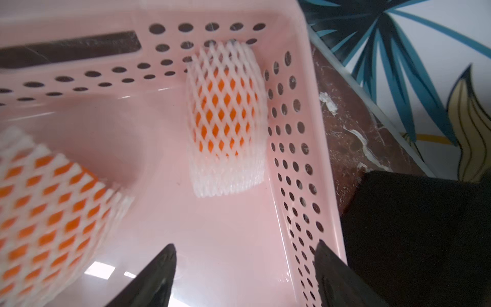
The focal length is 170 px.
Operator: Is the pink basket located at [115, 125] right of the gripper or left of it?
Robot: left
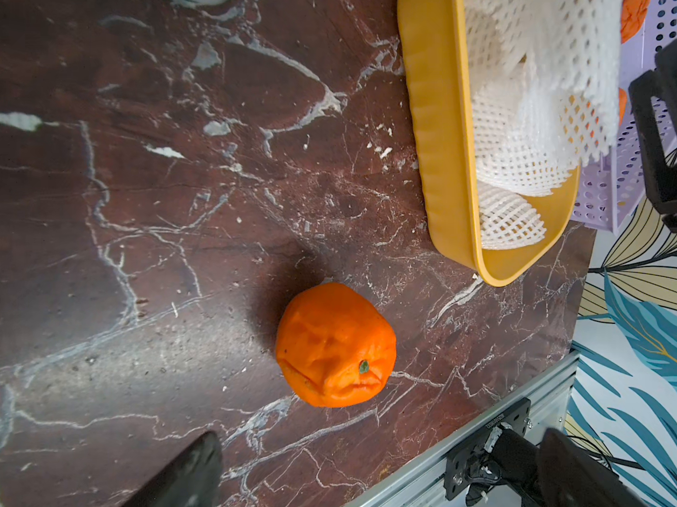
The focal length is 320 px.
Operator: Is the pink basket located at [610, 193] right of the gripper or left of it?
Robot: right
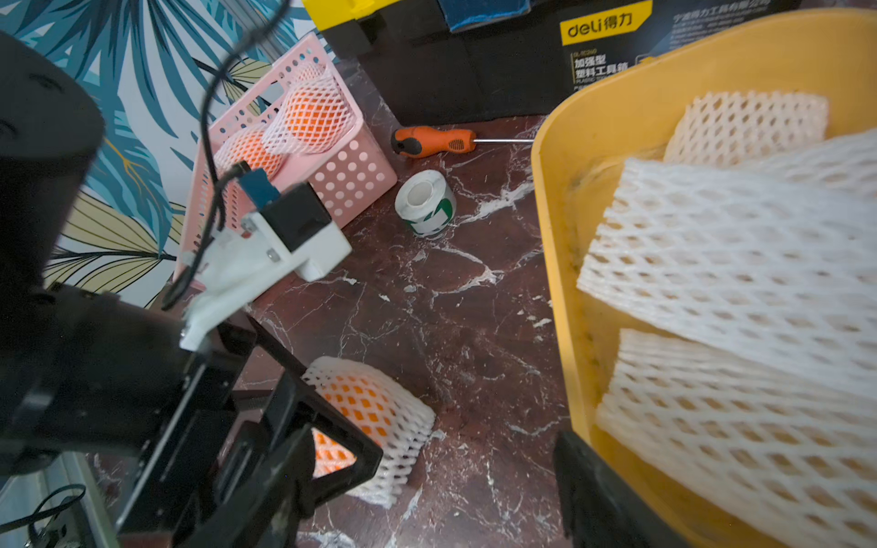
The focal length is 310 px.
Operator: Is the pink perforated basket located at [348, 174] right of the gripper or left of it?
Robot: left
